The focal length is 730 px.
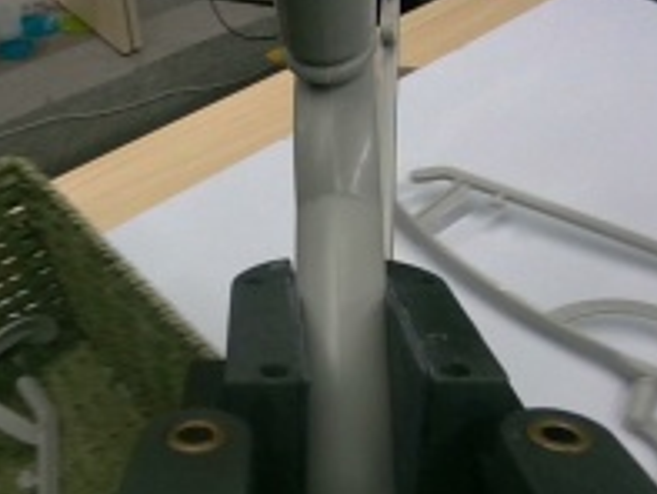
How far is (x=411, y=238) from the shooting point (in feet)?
1.56

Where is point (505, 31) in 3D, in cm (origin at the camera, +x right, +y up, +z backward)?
(15.7, 19.2, -66.7)

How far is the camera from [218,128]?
0.59m

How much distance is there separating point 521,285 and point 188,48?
1656mm

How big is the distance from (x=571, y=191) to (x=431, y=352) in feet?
1.52

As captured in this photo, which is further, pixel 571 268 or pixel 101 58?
pixel 101 58

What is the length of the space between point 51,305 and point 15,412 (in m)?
0.06

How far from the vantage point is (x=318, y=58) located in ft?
0.39

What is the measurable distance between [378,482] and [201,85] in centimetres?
181.1

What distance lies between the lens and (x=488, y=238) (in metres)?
0.48

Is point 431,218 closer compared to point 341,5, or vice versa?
point 341,5

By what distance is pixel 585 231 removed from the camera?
0.49 meters

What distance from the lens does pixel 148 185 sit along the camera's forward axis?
536 millimetres

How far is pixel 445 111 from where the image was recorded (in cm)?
57.9

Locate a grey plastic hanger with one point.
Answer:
(341, 205)

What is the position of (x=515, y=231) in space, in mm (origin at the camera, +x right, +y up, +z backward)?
(122, 9, -487)

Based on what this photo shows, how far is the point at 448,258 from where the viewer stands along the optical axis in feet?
1.51

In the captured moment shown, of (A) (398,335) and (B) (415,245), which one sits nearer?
(A) (398,335)
